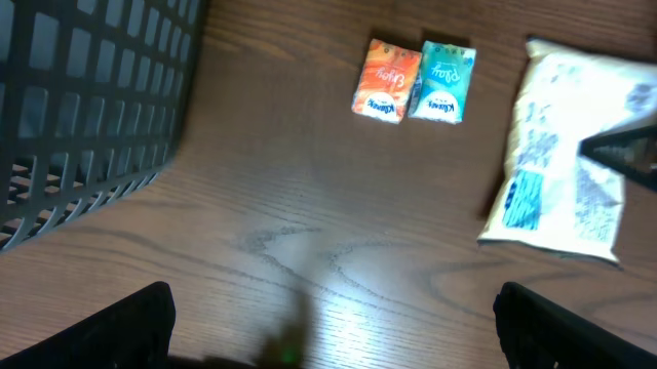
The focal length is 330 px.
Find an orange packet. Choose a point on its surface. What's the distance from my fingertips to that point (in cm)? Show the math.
Where the fingertips would meet: pixel (328, 303), depth ≈ 9.5 cm
Orange packet: pixel (391, 67), depth ≈ 33.0 cm
Forward = object depth − fingertip depth = 33.0 − 9.5 = 23.5 cm
Right of the fingertips ≈ 6.0 cm
Down from the fingertips ≈ -15.1 cm
Straight-line distance = √(forward² + right² + down²) = √(23.5² + 6.0² + (-15.1)²) = 28.6 cm
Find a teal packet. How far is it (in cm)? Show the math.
Pixel: (441, 85)
Opposite edges: (434, 119), (449, 45)
Span in the image = √((449 − 434)² + (119 − 45)²) = 76 px
True span ≈ 7.3 cm
Distance = focal length × true span ÷ span in the image = 330 × 7.3 ÷ 76 = 31.7 cm
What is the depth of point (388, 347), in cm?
40.2
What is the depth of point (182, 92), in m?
0.344
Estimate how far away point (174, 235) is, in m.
0.398
